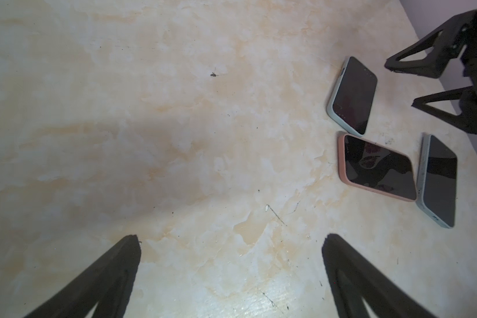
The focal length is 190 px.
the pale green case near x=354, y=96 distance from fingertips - 34.5 centimeters
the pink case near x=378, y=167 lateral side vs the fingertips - right
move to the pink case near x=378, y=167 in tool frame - right by 23.5 centimeters, down by 9.1 centimeters and forward by 18.7 centimeters
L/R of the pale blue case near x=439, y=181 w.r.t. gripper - right
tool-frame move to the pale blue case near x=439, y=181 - right by 37.0 centimeters, down by 13.2 centimeters and forward by 20.5 centimeters
